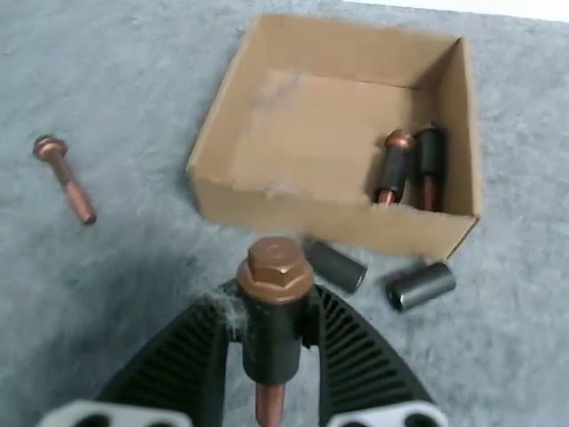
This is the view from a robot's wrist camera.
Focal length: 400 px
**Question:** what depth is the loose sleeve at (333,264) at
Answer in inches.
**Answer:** approx. 8.8in

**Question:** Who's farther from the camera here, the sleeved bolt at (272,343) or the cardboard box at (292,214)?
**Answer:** the cardboard box

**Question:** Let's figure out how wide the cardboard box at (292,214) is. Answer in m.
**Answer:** approx. 0.155m

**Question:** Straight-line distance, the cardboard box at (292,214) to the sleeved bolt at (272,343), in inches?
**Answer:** approx. 4.6in

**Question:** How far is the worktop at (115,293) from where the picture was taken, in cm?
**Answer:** approx. 22.8cm

